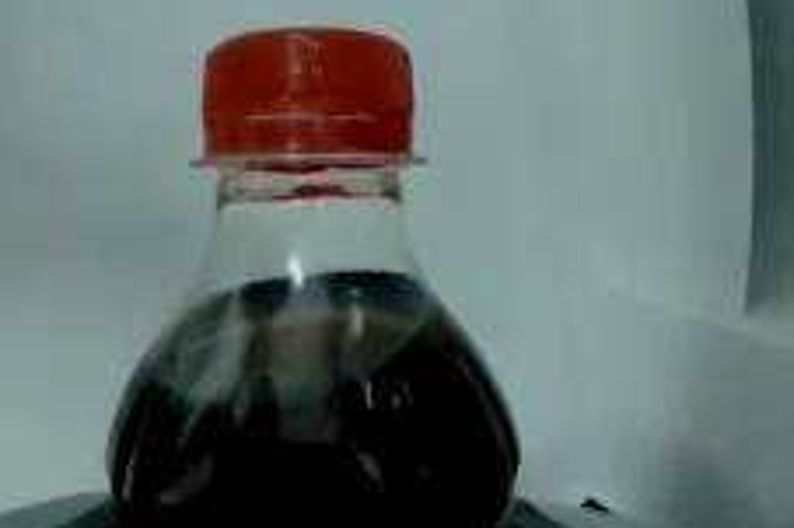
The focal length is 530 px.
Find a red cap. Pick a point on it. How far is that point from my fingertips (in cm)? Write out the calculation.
Where the fingertips would meet: pixel (293, 500), depth ≈ 10.7 cm
Red cap: pixel (306, 92), depth ≈ 6.2 cm
Forward = object depth - fingertip depth = 6.2 - 10.7 = -4.5 cm
Right of the fingertips ≈ 0.5 cm
Down from the fingertips ≈ -7.2 cm
Straight-line distance = √(forward² + right² + down²) = √((-4.5)² + 0.5² + (-7.2)²) = 8.5 cm
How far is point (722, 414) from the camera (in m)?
0.38
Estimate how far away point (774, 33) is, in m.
0.29
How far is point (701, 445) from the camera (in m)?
0.40
